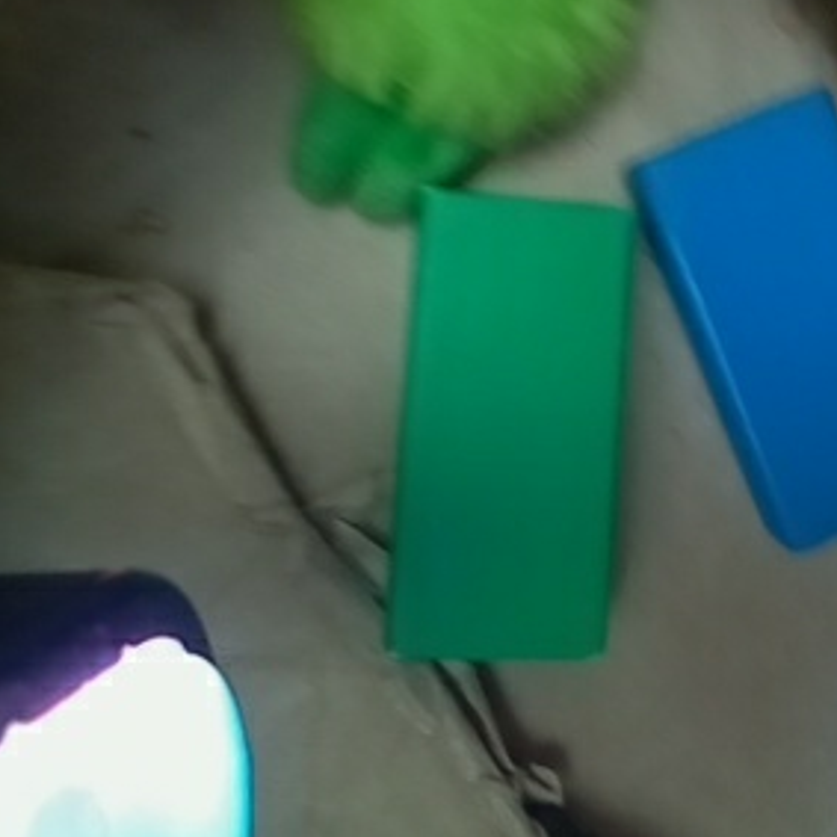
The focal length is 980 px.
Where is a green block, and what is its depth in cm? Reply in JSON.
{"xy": [522, 306], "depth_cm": 12.9}
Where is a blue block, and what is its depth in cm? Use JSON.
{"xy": [758, 211], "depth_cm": 13.4}
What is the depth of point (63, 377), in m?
0.135
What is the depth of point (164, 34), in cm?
13.4
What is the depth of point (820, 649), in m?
0.144
